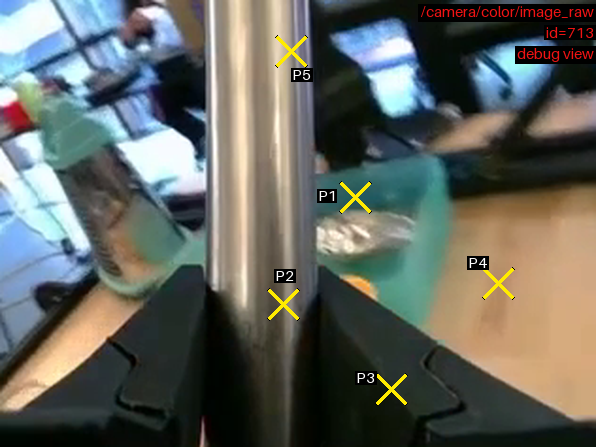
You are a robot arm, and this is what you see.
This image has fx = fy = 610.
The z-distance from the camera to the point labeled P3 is 6.9 cm.
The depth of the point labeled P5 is 9.3 cm.
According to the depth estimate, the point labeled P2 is 8.9 cm from the camera.
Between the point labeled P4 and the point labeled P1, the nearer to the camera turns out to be the point labeled P4.
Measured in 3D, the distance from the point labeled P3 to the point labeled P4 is 48.7 cm.
